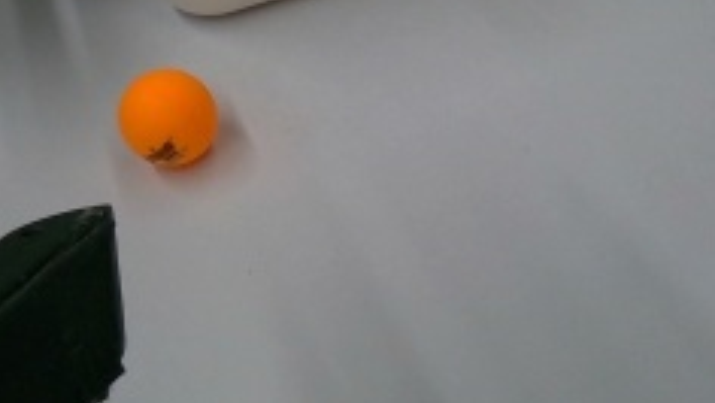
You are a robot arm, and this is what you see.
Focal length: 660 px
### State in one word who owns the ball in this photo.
Unknown

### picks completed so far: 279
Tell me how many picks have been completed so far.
279 picks completed

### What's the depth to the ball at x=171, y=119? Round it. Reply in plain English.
26 cm or so.

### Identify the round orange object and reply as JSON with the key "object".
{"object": "ball"}

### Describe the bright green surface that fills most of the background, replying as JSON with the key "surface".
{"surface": "It is not bright green; the surface is a plain light grey or white."}

